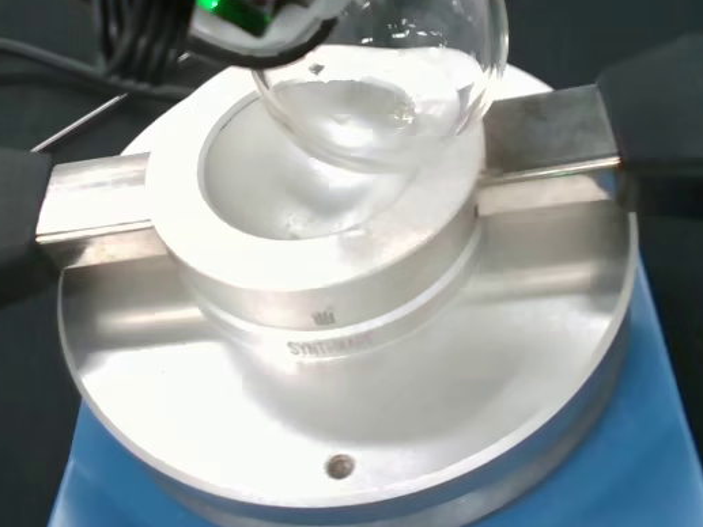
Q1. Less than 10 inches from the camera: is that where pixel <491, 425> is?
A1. Yes

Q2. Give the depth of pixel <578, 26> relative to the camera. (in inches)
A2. 14.9

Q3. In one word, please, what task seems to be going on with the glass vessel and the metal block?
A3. Placing

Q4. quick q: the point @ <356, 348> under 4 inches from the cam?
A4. No

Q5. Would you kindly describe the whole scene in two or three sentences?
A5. A clear, rounded glass vessel is over the bowl-shaped hollow of a silver metal block, which sits on a wide round metal plate. Black grips on metal arms stick out on both sides, and there is a blue base underneath. Part of a device with a green light and some dark cable can be seen at the top, against a dark background.

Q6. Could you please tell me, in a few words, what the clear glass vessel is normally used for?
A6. Holding or mixing liquids in a lab

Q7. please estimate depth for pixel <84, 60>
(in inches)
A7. 16.2

